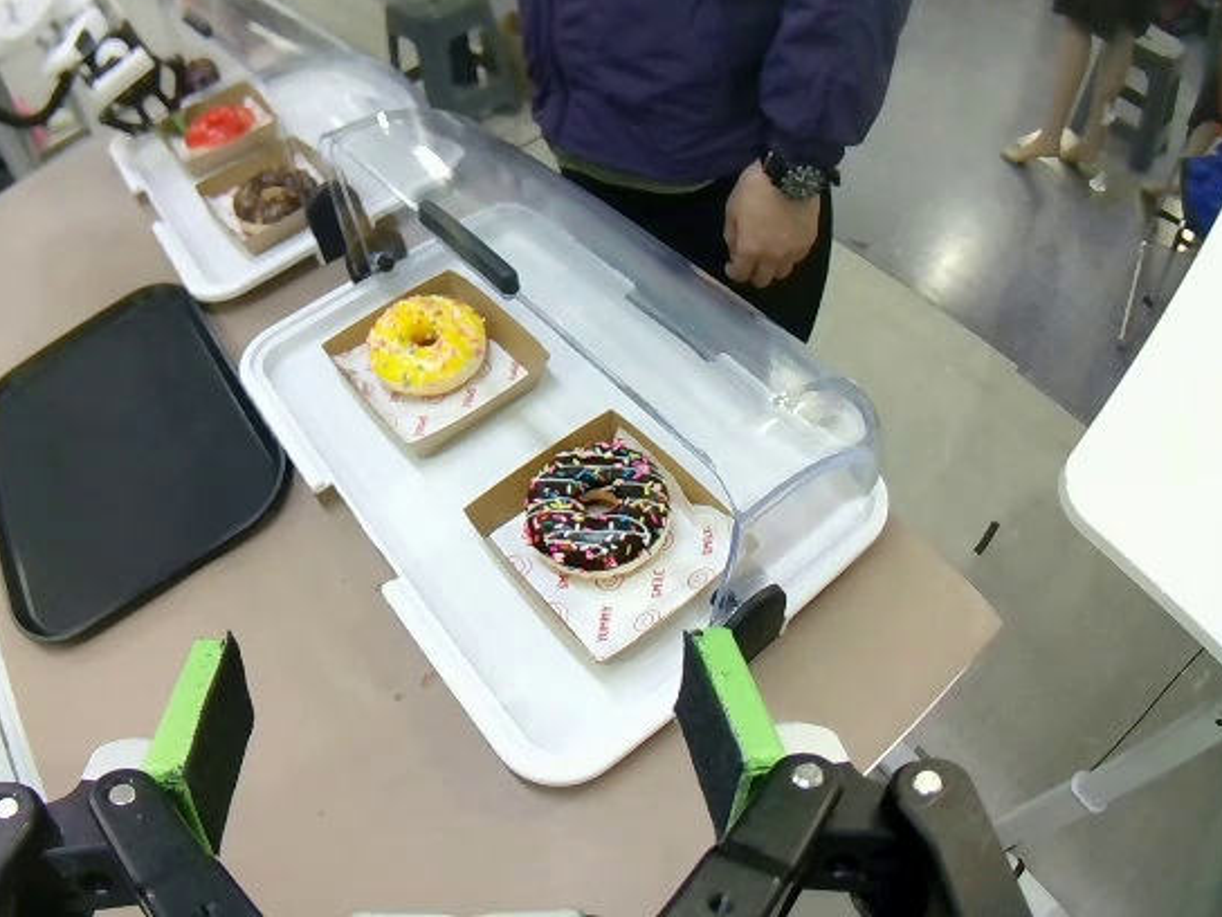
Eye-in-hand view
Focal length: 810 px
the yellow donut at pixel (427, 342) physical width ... 9 cm.
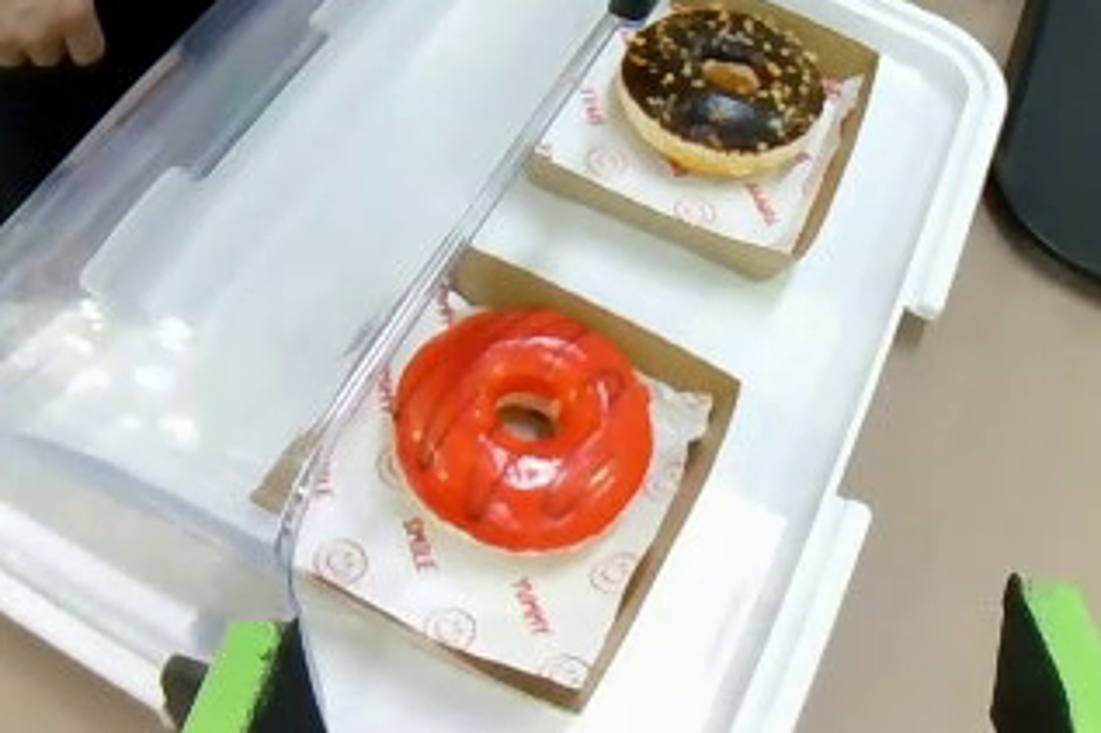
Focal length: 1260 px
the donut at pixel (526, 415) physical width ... 9 cm.
